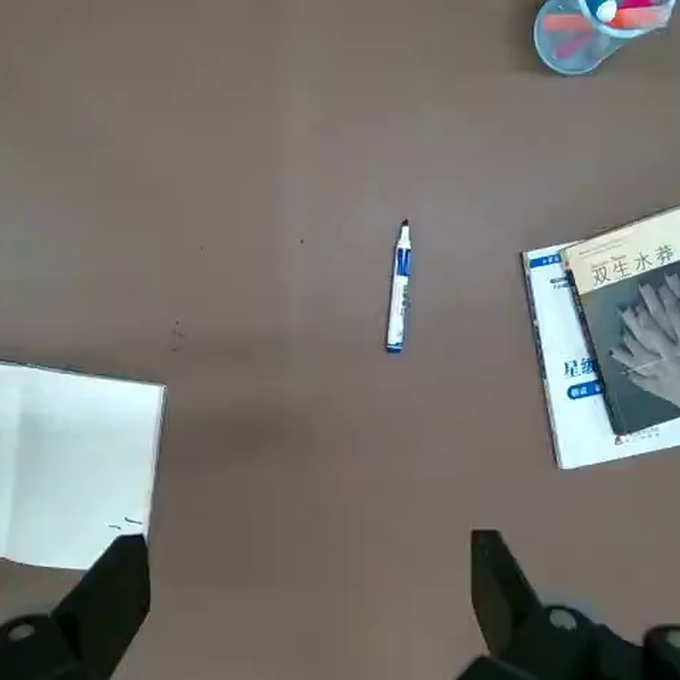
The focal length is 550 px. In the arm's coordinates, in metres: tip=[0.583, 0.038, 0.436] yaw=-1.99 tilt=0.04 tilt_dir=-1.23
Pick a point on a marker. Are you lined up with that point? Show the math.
Marker: pixel (404, 247)
Going straight down, the gripper lands at: (327, 357)
Gap right in the picture ≈ 0.080 m
Gap up in the picture ≈ 0.115 m
Picture right, in the arm's axes = (cos(yaw), sin(yaw)) = (cos(-1.99), sin(-1.99)) = (-0.407, -0.913)
Picture up, in the arm's axes = (-sin(yaw), cos(yaw)) = (0.913, -0.407)
Move = gap right · picture right + gap up · picture up = 0.080 · (-0.407, -0.913) + 0.115 · (0.913, -0.407) = (0.072, -0.120) m
Target = tip + move = (0.583, 0.038) + (0.072, -0.120) = (0.655, -0.082) m
Distance to move = √(0.072² + (-0.120)²) = 0.140 m
Lined up (within 0.02 m)? 0.140 ≥ 0.02, so no
